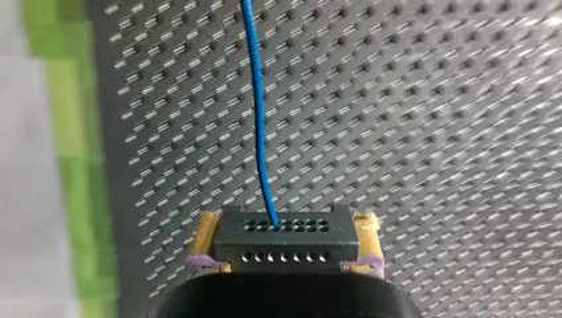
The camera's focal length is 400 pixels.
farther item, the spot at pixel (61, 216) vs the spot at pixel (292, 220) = spot at pixel (61, 216)
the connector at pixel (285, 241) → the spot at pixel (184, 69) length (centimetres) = 24.1
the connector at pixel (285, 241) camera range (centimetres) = 11.4
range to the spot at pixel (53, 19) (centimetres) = 30.6
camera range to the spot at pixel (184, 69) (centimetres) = 31.8
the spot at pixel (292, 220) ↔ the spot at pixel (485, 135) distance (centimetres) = 27.4
